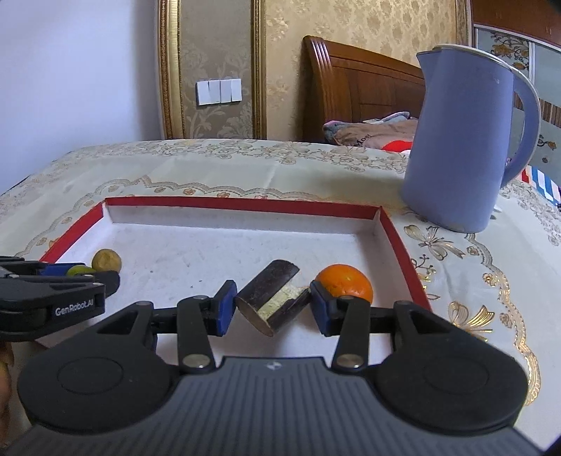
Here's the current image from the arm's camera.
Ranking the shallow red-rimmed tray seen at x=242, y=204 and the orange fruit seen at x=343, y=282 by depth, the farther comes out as the shallow red-rimmed tray.
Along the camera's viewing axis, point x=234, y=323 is 17.6 cm out.
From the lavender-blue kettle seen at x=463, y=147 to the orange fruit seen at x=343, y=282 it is 23.4 cm.
